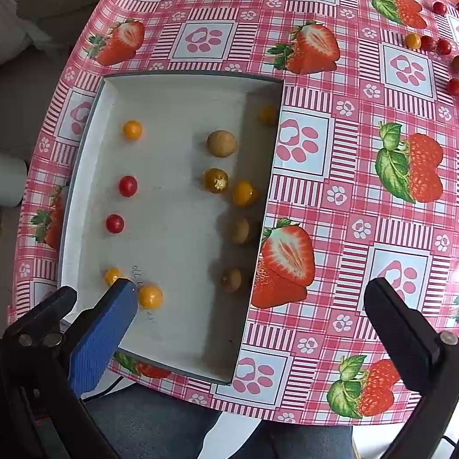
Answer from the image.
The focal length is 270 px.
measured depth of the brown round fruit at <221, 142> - 0.24 m
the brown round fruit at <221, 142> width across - 0.03 m
